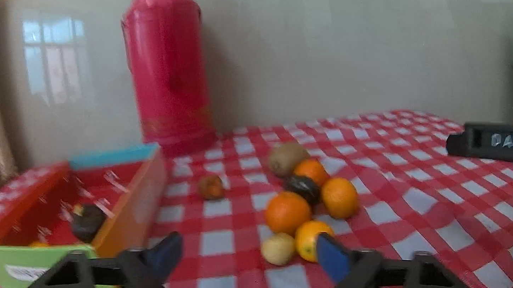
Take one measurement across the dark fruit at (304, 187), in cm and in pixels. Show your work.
Physical span ≈ 3.7 cm
Endpoints: (287, 177), (319, 197)
Apparent span = sqrt((319 - 287)^2 + (197 - 177)^2) = 38 px
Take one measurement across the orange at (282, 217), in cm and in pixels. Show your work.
Physical span ≈ 4.0 cm
Endpoints: (270, 228), (303, 198)
Apparent span = sqrt((303 - 270)^2 + (228 - 198)^2) = 45 px
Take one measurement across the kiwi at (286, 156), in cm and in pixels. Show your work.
Physical span ≈ 5.2 cm
Endpoints: (271, 171), (300, 144)
Apparent span = sqrt((300 - 271)^2 + (171 - 144)^2) = 40 px
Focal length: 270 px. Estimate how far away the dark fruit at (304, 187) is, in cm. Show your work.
Distance = focal length * physical span / apparent span = 270 * 3.7 / 38 = 26.3 cm
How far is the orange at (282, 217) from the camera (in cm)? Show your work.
Distance = focal length * physical span / apparent span = 270 * 4.0 / 45 = 24.0 cm
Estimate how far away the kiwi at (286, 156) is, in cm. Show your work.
Distance = focal length * physical span / apparent span = 270 * 5.2 / 40 = 35.1 cm
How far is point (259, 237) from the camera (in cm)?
24.2
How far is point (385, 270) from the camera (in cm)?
8.4
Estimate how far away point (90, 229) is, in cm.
23.8
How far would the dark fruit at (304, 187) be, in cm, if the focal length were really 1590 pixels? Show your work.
Distance = focal length * physical span / apparent span = 1590 * 3.7 / 38 = 154.8 cm
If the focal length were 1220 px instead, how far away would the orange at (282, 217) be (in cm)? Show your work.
Distance = focal length * physical span / apparent span = 1220 * 4.0 / 45 = 108.4 cm
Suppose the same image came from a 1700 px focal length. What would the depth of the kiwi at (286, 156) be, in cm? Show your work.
Distance = focal length * physical span / apparent span = 1700 * 5.2 / 40 = 221.0 cm
